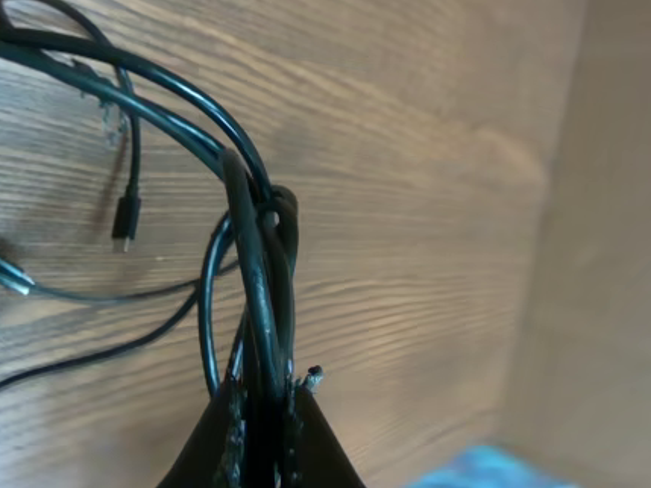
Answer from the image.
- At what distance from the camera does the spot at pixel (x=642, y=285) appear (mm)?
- Relative to the camera, the spot at pixel (x=642, y=285) sits at a depth of 667 mm.
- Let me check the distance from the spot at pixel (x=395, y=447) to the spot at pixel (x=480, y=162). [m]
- The 3D distance between the spot at pixel (x=395, y=447) and the spot at pixel (x=480, y=162) comes to 0.33 m.
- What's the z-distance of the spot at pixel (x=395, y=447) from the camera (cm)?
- The camera sees the spot at pixel (x=395, y=447) at a depth of 56 cm.
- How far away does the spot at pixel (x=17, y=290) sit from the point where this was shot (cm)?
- The distance between the lens and the spot at pixel (x=17, y=290) is 23 cm.
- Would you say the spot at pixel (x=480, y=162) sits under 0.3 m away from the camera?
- nope
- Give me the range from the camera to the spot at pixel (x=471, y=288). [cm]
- Measured from the camera, the spot at pixel (x=471, y=288) is 62 cm away.
